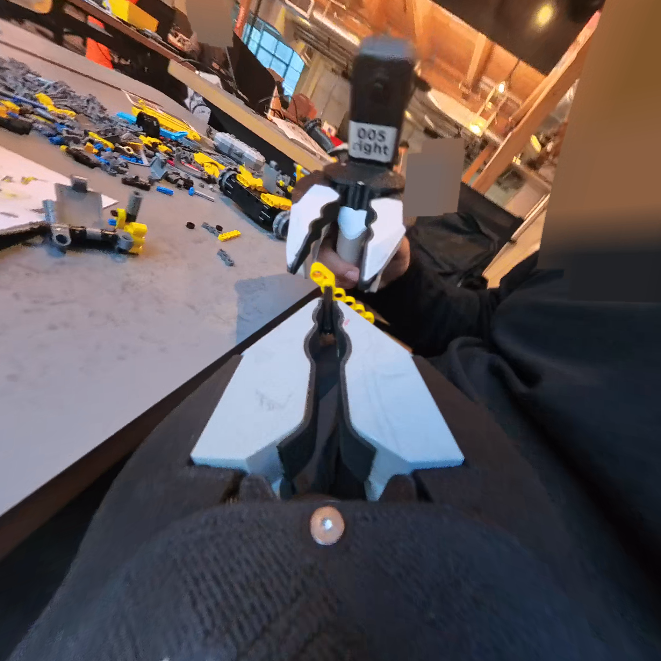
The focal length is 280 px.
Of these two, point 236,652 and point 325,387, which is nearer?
point 236,652

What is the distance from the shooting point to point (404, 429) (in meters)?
0.071

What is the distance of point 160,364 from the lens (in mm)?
149

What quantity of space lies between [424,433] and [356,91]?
9.76 inches

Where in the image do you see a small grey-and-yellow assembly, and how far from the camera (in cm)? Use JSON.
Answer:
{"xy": [95, 222], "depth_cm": 19.6}

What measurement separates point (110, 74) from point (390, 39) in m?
0.778

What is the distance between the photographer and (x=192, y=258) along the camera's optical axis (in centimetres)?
24.1

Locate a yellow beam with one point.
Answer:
(339, 294)

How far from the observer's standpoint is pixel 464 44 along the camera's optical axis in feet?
15.396

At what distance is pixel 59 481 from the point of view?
0.328 ft

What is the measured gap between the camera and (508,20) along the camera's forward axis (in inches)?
118.00

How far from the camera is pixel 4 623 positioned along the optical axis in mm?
137

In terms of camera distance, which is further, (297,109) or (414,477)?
(297,109)

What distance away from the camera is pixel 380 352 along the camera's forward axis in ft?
0.318

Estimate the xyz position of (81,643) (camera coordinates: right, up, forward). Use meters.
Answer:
(-0.034, -0.042, 0.038)

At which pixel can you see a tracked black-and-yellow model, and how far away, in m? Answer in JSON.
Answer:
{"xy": [259, 196], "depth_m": 0.375}

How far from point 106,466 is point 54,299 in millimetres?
91

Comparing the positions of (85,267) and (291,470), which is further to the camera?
(85,267)

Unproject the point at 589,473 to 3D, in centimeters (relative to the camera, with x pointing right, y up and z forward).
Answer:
(14.5, -8.0, 15.9)

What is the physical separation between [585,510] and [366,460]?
167mm
